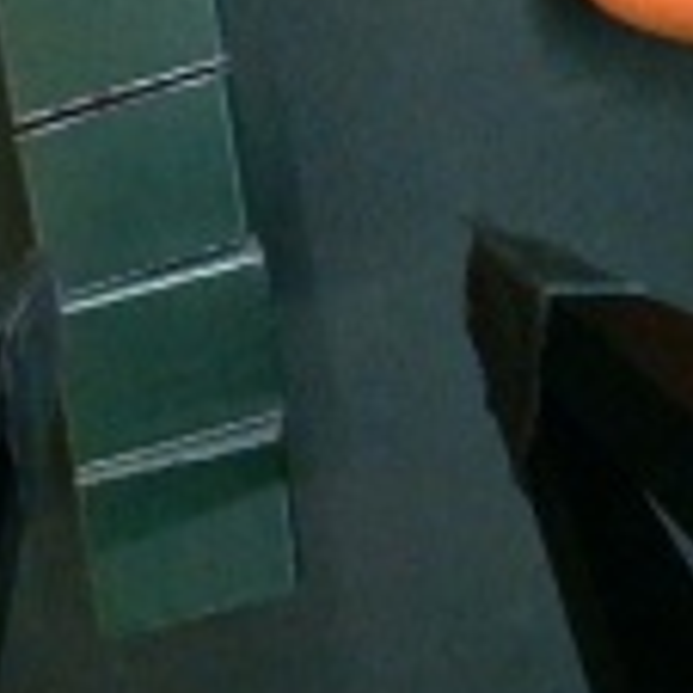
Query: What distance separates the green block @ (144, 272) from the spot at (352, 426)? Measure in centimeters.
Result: about 6.2 centimeters
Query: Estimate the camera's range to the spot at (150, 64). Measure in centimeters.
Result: about 15.1 centimeters
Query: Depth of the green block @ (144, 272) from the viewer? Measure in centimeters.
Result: about 15.7 centimeters
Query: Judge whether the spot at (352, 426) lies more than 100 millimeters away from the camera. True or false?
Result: true
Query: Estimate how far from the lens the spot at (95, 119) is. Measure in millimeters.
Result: about 151 millimeters
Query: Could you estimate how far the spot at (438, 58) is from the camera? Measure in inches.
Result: about 7.9 inches
